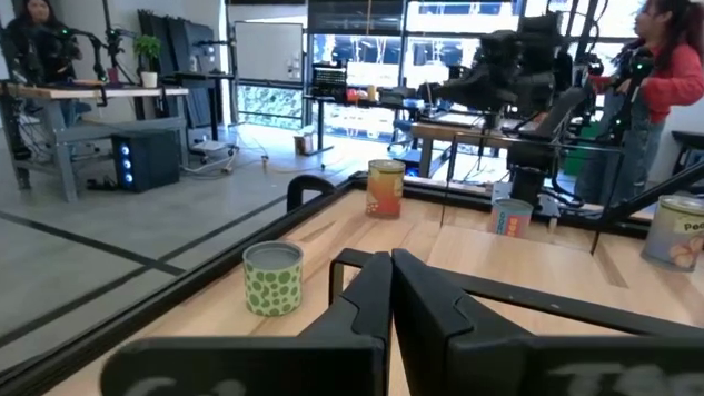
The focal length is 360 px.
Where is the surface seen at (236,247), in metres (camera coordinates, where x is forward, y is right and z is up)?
(0.486, -0.156, -0.067)

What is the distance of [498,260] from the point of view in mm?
435

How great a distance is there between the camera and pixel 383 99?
387.0cm

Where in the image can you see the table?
(481, 131)

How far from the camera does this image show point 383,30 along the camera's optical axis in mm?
4425

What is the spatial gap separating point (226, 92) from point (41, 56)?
222.2 centimetres

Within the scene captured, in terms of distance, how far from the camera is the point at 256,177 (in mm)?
3513

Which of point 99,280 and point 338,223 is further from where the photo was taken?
point 99,280

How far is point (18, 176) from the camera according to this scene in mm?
2811

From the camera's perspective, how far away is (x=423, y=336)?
0.073m

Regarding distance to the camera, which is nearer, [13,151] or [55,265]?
[55,265]

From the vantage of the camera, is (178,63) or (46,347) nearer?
(46,347)

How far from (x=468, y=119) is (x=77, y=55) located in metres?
3.093

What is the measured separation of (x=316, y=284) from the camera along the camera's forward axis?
44.4cm

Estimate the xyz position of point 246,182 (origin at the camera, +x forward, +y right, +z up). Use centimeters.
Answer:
(335.0, -97.7, 13.9)

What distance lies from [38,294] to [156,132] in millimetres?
1647

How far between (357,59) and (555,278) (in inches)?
178.25

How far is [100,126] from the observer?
109.33 inches
